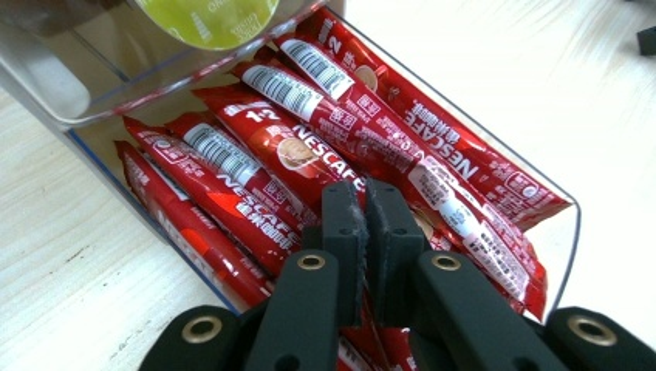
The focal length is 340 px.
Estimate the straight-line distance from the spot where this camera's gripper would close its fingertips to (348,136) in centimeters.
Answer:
2.8

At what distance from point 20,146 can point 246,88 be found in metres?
0.182

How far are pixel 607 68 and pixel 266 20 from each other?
1.012ft

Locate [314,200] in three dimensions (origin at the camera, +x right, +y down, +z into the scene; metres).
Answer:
(-0.004, 0.004, 0.103)

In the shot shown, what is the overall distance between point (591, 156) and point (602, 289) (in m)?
0.095

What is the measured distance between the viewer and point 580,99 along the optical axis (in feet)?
0.845

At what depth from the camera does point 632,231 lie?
20.0 centimetres

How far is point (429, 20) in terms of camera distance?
0.306 meters

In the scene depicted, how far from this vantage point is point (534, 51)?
28.7 cm

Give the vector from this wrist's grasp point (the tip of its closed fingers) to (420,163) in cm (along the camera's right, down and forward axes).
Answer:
(2.3, -1.5, 0.4)

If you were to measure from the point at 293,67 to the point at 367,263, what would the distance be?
3.70 inches

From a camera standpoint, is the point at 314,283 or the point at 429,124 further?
the point at 429,124

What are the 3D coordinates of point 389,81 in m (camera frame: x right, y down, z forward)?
(0.027, -0.046, 0.147)

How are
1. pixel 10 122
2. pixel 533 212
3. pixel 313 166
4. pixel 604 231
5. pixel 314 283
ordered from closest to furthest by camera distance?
pixel 314 283, pixel 313 166, pixel 533 212, pixel 604 231, pixel 10 122

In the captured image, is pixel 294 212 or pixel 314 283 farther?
pixel 294 212

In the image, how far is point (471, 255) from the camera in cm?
11.4

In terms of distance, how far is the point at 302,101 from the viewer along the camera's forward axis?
0.128m

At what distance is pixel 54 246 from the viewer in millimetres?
180

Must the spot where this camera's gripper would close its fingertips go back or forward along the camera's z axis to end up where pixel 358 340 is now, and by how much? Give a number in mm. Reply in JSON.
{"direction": "back", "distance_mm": 23}

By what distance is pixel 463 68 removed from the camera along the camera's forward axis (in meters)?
0.272

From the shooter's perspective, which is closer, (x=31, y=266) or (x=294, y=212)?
(x=294, y=212)

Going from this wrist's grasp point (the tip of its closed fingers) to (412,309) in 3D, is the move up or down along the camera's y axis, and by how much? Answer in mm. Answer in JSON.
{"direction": "down", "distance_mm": 21}

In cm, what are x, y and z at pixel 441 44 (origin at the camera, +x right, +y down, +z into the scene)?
(9.8, -12.2, 28.8)

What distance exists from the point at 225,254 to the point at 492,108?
0.224 meters

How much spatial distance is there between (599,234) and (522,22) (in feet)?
0.704

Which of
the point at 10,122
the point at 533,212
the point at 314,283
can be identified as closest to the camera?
the point at 314,283

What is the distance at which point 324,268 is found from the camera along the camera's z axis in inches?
2.70
